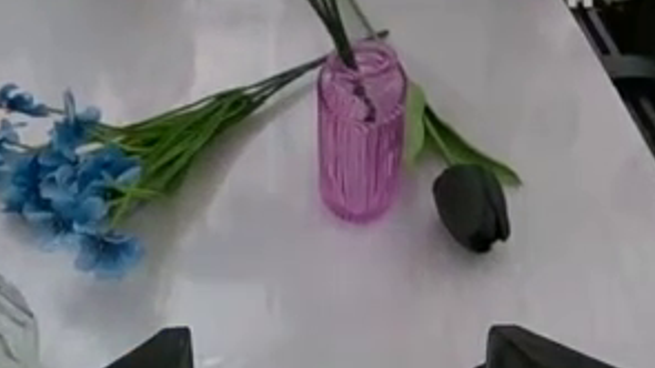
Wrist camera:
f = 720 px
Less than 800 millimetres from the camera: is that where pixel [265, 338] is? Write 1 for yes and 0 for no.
1
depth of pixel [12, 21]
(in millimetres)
The camera is 546 millimetres from pixel [12, 21].
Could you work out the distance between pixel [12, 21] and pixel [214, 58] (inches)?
Just about 6.7 inches.
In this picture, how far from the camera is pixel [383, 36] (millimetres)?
Depth: 526 millimetres.
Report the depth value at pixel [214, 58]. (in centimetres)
About 50.9 centimetres.
